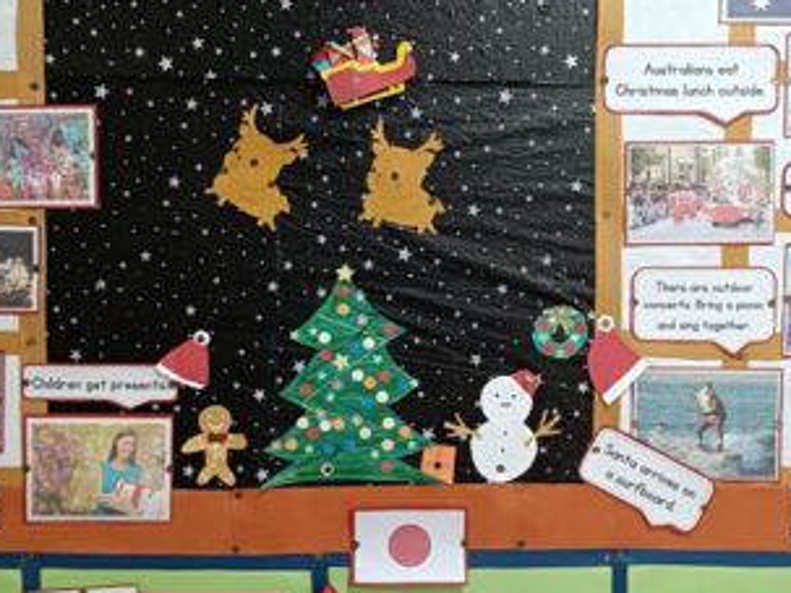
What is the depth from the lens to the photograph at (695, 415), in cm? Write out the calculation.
Edges: (628, 422), (782, 422)
Real size parallel to the image plane ≈ 20.4 cm
Size in pixels = 782 - 628 = 154 px
Focal length ≈ 1010 px
Distance from the camera = focal length × real size / size in pixels = 1010 × 20.4 / 154 = 133.8 cm
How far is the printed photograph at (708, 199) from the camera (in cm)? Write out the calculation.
Edges: (624, 192), (773, 192)
Real size parallel to the image plane ≈ 20.3 cm
Size in pixels = 773 - 624 = 149 px
Distance from the camera = focal length × real size / size in pixels = 1010 × 20.3 / 149 = 137.6 cm
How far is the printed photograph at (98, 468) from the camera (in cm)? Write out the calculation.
Edges: (24, 468), (172, 468)
Real size parallel to the image plane ≈ 20.3 cm
Size in pixels = 172 - 24 = 148 px
Distance from the camera = focal length × real size / size in pixels = 1010 × 20.3 / 148 = 138.5 cm
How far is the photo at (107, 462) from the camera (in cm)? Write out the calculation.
Edges: (24, 468), (172, 468)
Real size parallel to the image plane ≈ 20.3 cm
Size in pixels = 172 - 24 = 148 px
Distance from the camera = focal length × real size / size in pixels = 1010 × 20.3 / 148 = 138.5 cm
